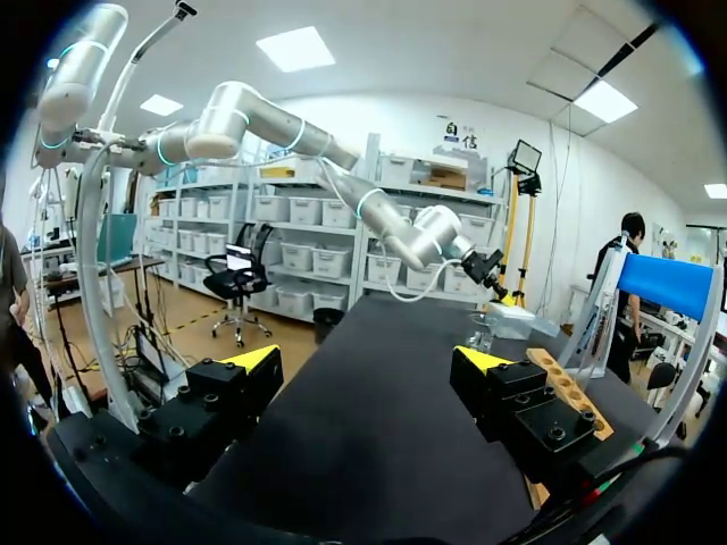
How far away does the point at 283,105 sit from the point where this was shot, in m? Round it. 2.4
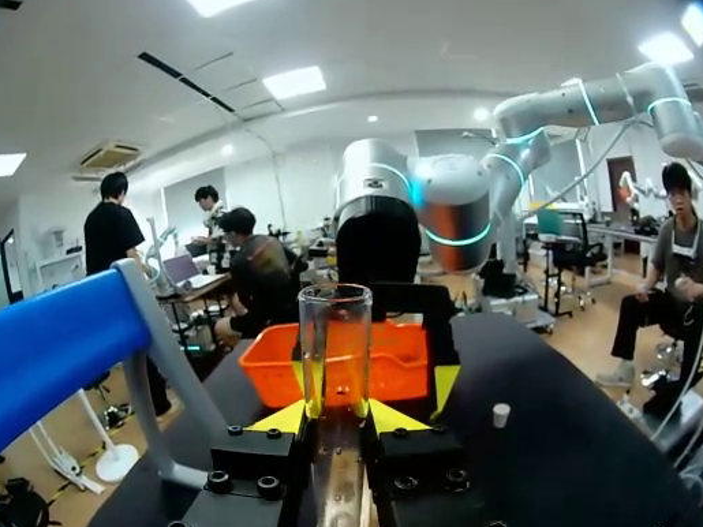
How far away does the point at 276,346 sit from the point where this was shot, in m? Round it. 0.5
